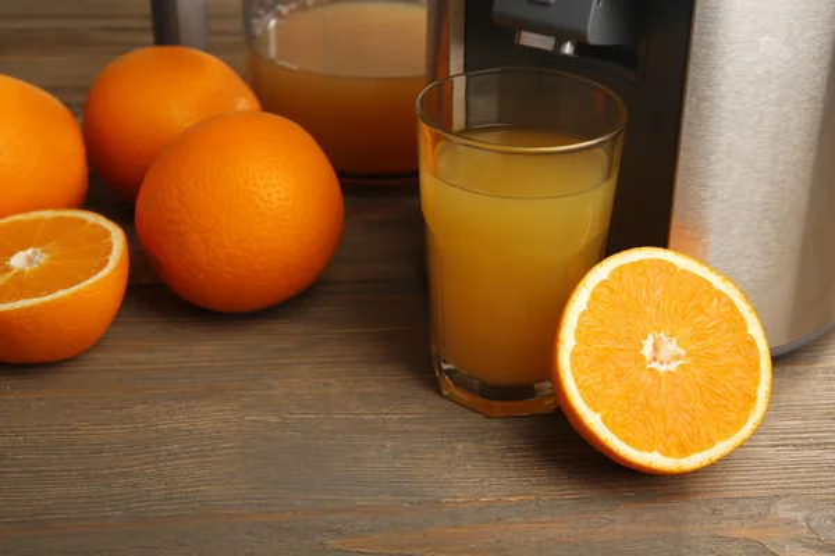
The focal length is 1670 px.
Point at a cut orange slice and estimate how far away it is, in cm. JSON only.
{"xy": [661, 362], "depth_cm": 58.3}
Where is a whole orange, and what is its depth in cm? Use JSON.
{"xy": [241, 211], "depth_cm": 64.7}
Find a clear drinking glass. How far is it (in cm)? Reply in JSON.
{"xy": [512, 224], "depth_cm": 59.1}
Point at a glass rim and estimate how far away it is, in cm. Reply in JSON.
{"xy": [518, 149], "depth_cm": 56.9}
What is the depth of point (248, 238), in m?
0.650
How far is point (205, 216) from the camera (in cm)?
64.7
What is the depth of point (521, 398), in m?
0.623
